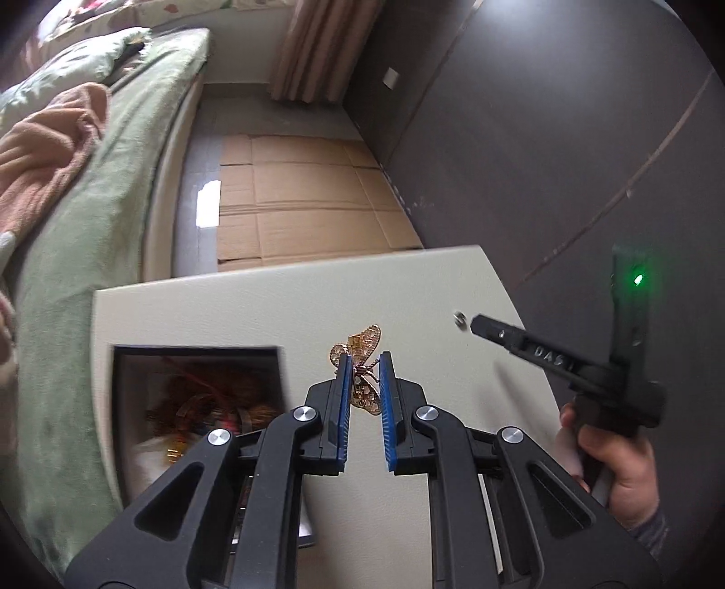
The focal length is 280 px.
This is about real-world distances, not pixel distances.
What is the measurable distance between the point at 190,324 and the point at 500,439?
0.212 metres

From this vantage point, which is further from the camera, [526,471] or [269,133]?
[269,133]

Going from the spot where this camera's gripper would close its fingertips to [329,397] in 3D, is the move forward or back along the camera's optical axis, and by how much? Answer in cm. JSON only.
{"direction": "back", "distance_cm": 3.8}

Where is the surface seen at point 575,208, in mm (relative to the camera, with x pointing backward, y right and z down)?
(-481, 491, -190)

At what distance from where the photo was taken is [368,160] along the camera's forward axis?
1195 millimetres

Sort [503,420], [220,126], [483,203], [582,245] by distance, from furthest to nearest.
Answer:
1. [220,126]
2. [483,203]
3. [582,245]
4. [503,420]

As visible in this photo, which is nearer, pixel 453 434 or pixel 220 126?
pixel 453 434

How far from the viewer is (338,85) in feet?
4.109

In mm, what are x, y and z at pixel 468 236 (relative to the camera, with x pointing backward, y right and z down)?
(-805, 326, -168)

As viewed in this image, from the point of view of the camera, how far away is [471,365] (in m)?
0.256

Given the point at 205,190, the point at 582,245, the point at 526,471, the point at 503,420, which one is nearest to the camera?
the point at 526,471

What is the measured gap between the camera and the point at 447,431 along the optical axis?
2.77 inches

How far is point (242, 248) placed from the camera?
2.460ft

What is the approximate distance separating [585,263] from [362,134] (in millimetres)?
1215

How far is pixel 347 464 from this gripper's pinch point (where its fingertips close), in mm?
104

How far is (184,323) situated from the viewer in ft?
0.603

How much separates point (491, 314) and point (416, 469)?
0.882 ft

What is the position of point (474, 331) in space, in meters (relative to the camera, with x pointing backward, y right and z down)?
(-0.226, 0.097, 0.035)

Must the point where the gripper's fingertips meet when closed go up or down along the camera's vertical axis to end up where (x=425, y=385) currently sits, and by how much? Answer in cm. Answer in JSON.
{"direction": "down", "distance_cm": 4.8}

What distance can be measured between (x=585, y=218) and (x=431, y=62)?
0.796 meters

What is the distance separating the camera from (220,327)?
19.4 cm

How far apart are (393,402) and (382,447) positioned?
5.22 inches

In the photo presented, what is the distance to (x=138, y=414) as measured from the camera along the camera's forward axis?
119 mm

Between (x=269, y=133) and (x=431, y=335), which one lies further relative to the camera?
(x=269, y=133)

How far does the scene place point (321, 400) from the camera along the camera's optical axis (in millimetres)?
92

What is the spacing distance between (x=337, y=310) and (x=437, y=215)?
30.81 inches

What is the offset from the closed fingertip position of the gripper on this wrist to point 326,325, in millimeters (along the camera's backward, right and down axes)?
(-97, -30, -6)
